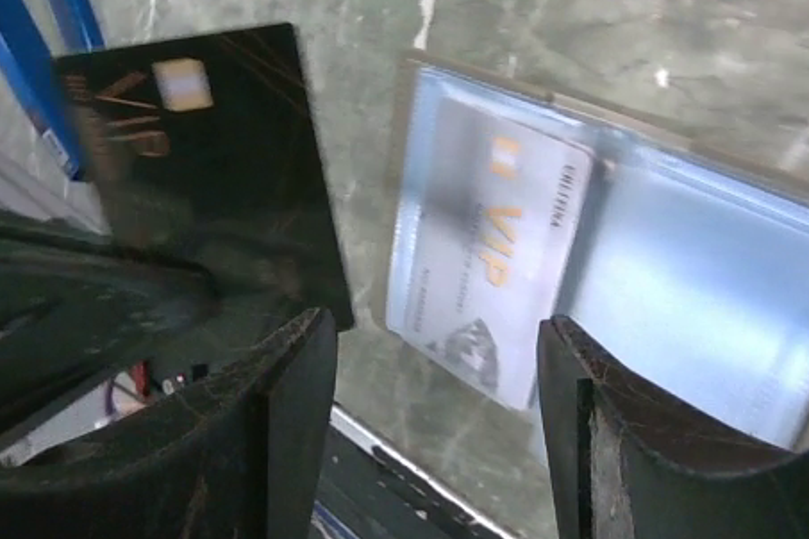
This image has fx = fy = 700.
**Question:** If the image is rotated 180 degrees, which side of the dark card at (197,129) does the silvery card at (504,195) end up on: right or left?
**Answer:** Left.

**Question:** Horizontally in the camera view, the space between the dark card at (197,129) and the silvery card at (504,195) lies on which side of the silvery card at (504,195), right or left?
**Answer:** Left.

